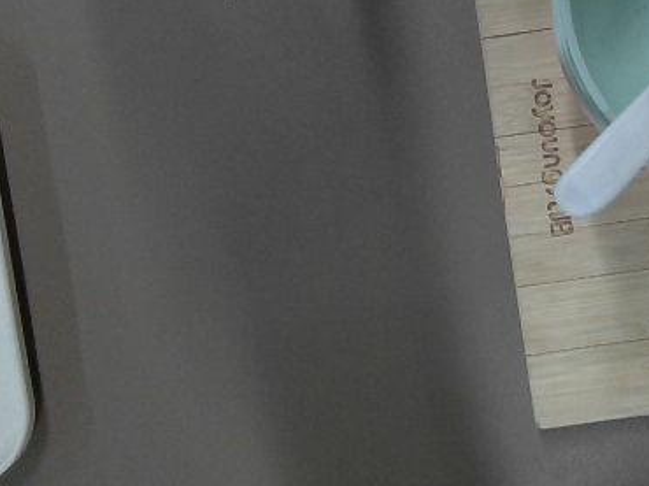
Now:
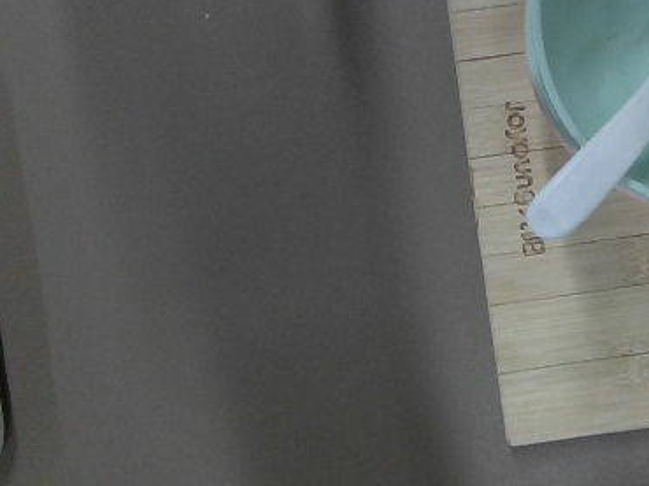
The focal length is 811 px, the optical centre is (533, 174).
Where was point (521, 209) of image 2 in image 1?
[549, 189]
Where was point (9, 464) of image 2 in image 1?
[40, 446]
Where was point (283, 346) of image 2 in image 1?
[309, 328]
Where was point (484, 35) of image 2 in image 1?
[510, 11]
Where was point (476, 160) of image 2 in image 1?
[502, 139]
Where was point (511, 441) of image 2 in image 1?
[540, 424]
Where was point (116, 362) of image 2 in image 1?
[144, 343]
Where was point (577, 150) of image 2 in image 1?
[607, 126]
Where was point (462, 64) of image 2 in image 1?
[487, 40]
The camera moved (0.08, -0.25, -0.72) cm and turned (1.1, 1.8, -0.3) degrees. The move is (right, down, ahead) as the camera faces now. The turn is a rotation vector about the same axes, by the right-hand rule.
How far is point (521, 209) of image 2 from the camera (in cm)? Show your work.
In image 1: (549, 189)
Lens distortion: small
Without the rotation = (549, 189) rotated by (-1.1, -1.8, 0.3) degrees = (523, 205)
Parallax in y = 205 − 209 = -4 px, too small to triangulate
Depth by eye ≈ 37.0 cm
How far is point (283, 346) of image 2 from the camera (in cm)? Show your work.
In image 1: (309, 328)
Lens distortion: small
Without the rotation = (309, 328) rotated by (-1.1, -1.8, 0.3) degrees = (280, 344)
Parallax in x = 280 − 283 = -3 px, too small to triangulate
Depth by eye ≈ 37.7 cm
